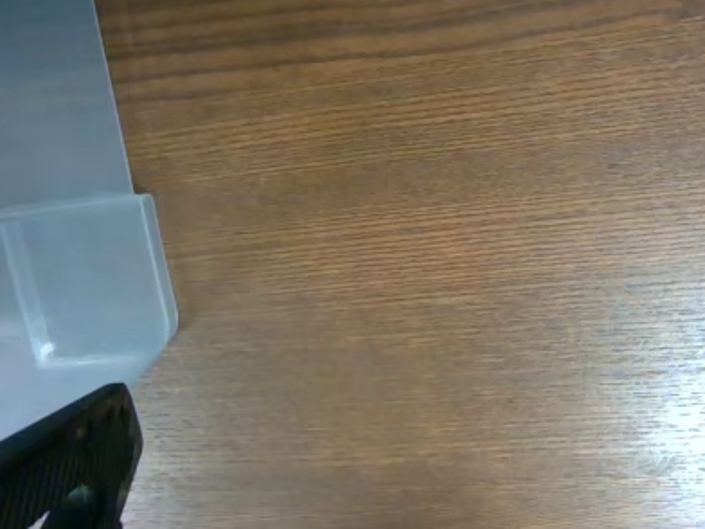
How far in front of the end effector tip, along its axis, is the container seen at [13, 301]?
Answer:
around 15.4 cm
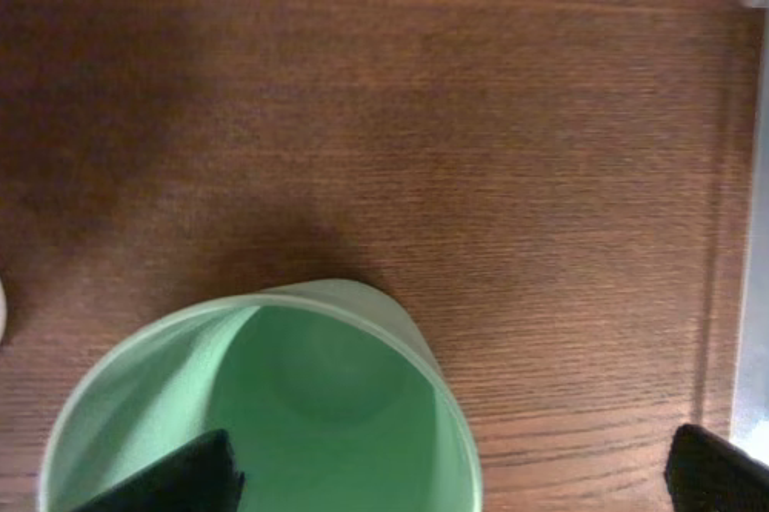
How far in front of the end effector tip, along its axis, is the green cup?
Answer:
around 6.7 cm
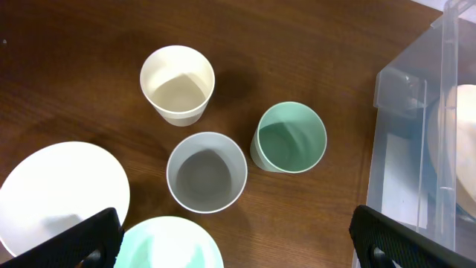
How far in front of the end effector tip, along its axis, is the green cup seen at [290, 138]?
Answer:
around 22.0 cm
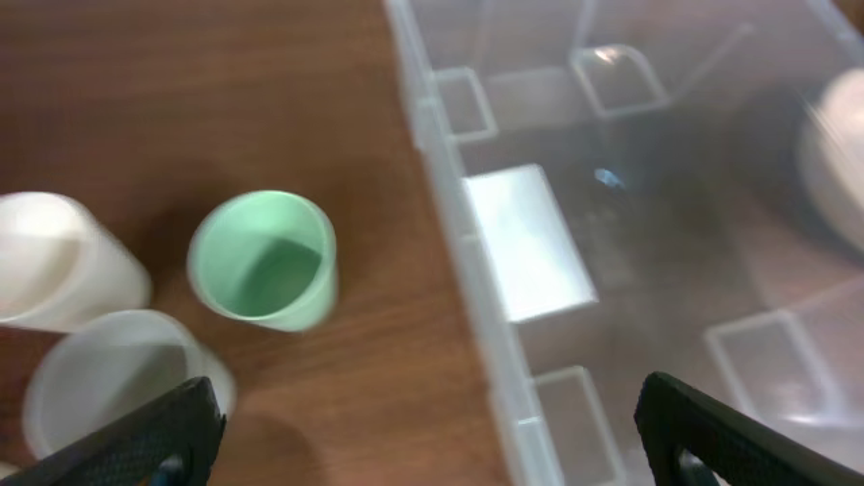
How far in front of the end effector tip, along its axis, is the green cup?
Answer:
around 20.2 cm
